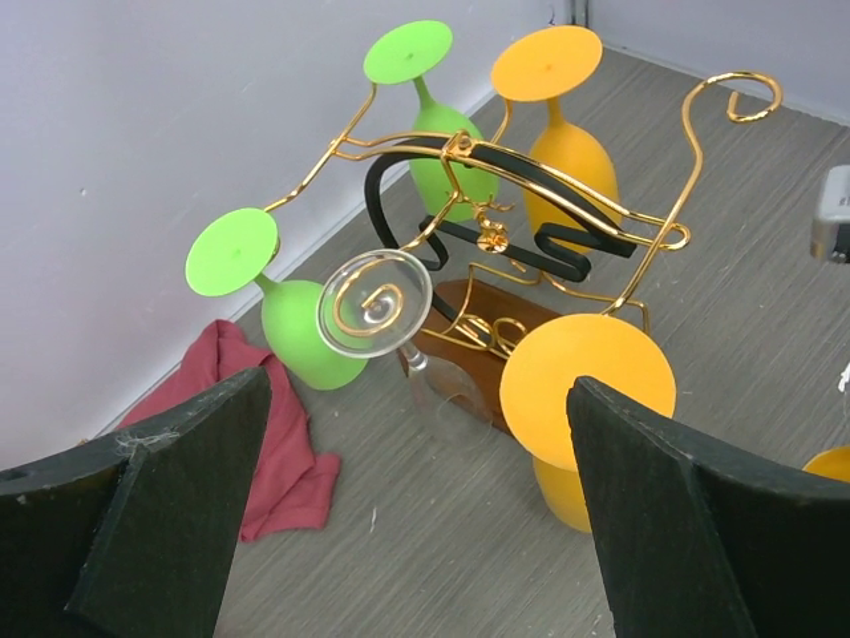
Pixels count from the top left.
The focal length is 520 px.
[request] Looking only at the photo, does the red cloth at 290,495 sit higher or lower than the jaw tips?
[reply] In the photo, the red cloth at 290,495 appears lower than the jaw tips.
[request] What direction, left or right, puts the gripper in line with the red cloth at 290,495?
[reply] The answer is left.
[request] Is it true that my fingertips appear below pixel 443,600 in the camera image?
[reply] No.
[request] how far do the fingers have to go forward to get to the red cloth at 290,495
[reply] Approximately 11.7 cm.
